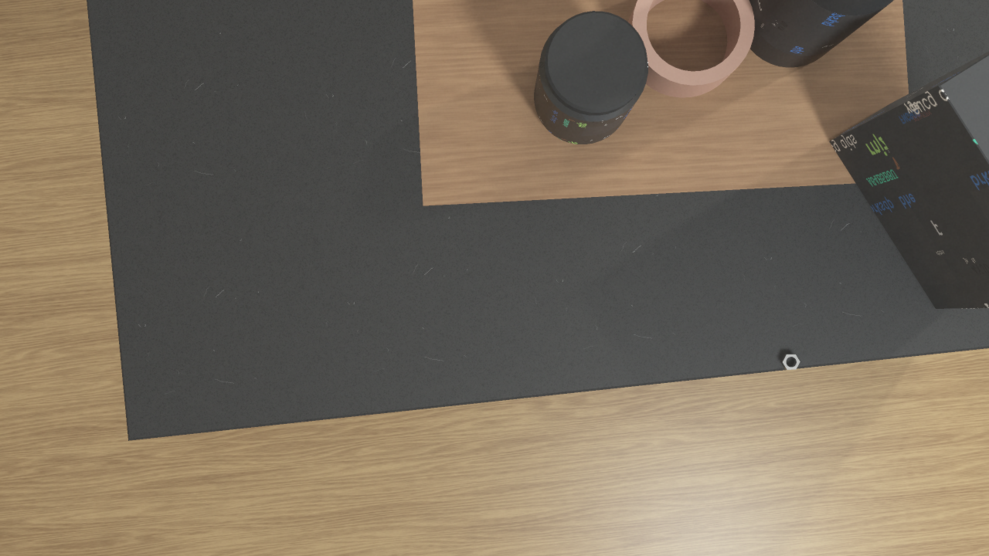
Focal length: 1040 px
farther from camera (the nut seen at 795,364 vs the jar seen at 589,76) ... the nut
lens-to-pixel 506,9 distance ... 35 inches
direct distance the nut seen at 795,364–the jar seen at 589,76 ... 12 inches
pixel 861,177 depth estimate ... 34 inches
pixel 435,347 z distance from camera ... 35 inches
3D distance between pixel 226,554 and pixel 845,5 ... 56 inches
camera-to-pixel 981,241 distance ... 29 inches
